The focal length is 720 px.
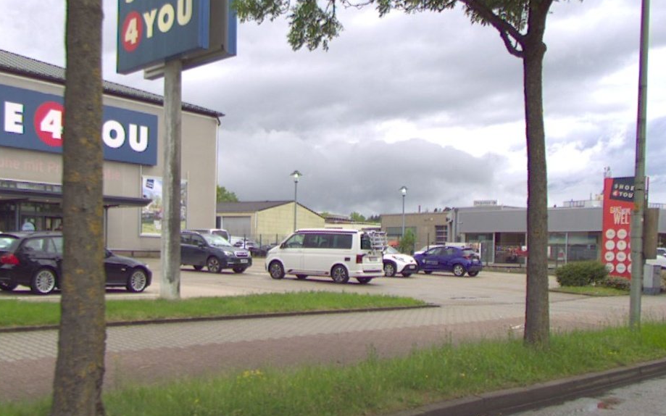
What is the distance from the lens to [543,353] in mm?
9697

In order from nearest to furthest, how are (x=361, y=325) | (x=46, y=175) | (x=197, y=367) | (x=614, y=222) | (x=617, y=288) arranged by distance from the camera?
(x=197, y=367) → (x=361, y=325) → (x=617, y=288) → (x=614, y=222) → (x=46, y=175)

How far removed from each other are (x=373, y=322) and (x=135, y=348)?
5.45 metres

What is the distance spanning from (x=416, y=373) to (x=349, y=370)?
76 centimetres

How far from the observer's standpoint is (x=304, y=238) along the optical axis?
90.3 feet

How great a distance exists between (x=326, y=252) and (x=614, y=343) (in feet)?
53.4

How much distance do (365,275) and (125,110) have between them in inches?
987

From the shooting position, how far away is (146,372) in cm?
788

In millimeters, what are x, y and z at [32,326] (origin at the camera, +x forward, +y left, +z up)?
(10628, 4642, -1758)

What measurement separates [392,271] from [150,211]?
20.2m

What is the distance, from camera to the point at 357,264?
26086mm

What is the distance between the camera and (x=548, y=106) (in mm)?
10400

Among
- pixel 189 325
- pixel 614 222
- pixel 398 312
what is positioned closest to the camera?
pixel 189 325

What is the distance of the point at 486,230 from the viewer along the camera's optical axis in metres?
59.5

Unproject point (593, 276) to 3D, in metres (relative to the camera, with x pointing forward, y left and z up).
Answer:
(28.53, -9.90, -2.57)

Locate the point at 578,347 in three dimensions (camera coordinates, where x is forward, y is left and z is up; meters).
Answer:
(10.21, -3.37, -1.87)

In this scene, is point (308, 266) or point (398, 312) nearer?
point (398, 312)

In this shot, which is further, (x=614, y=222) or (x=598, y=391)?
(x=614, y=222)

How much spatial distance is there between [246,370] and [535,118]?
211 inches

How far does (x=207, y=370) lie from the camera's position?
820cm

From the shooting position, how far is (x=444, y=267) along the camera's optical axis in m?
36.7

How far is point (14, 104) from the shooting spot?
39182mm

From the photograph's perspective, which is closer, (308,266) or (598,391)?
(598,391)
